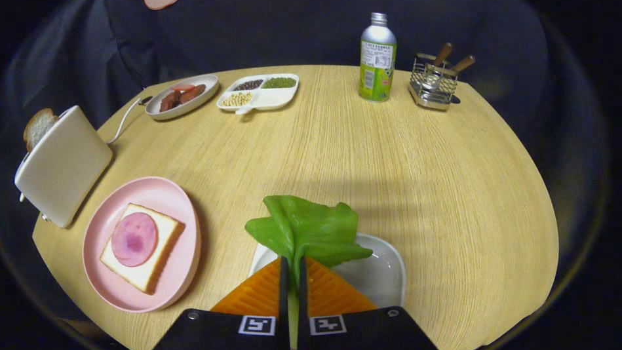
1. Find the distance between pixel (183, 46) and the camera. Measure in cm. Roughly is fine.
61
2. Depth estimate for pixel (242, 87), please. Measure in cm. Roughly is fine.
41
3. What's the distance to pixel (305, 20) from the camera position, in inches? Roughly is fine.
18
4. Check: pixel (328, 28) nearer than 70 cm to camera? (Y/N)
Y
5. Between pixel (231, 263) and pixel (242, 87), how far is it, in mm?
391
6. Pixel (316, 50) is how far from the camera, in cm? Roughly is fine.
56
